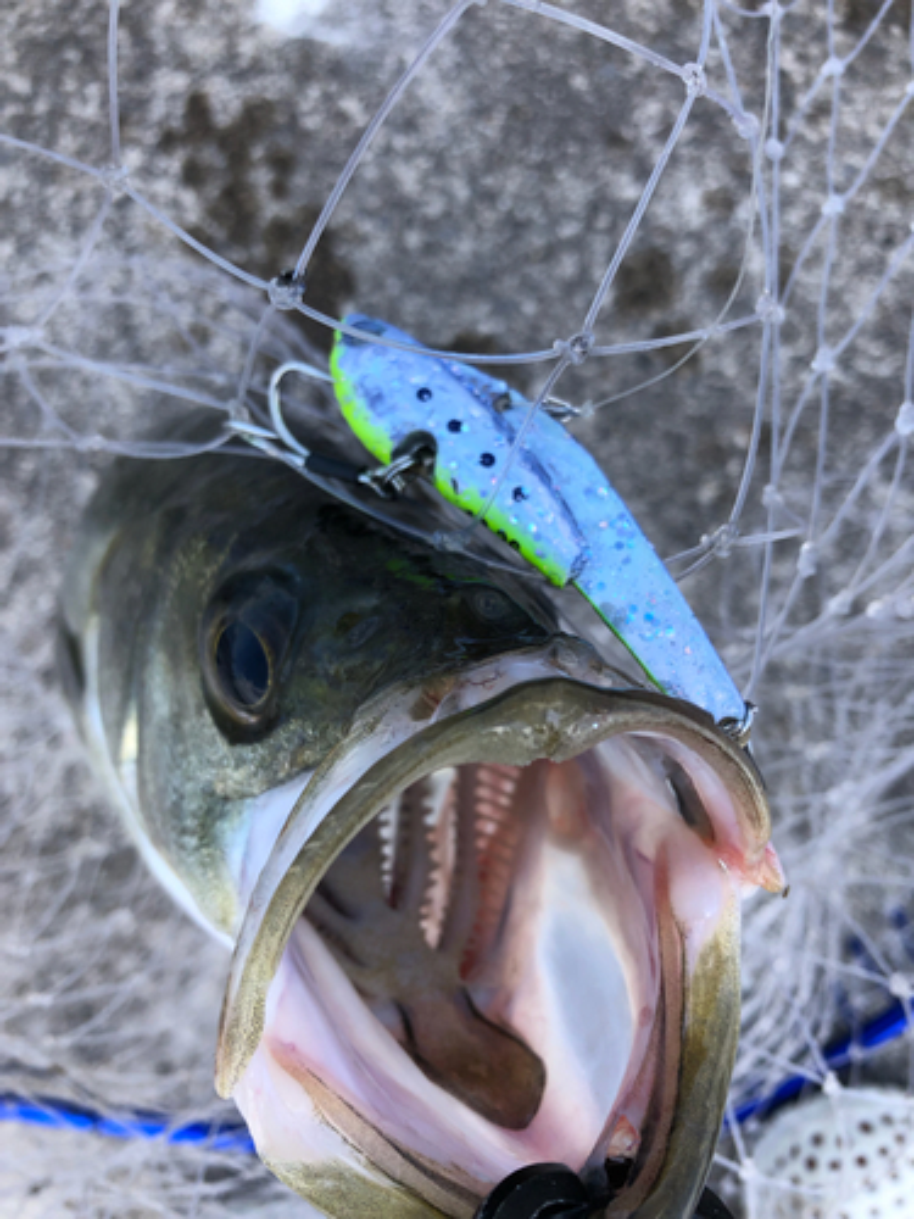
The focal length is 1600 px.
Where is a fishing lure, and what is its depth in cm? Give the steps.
Position in the image: (530, 501)
Edges: (344, 320), (749, 710)
Span in the image = sqrt((749 - 344)**2 + (710 - 320)**2) = 562 px
True span ~ 7.5 cm
Depth = focal length * true span / span in the image = 1600 * 7.5 / 562 = 21.4 cm
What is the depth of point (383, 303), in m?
0.296
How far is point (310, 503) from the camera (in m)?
0.227
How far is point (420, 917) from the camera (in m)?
0.241
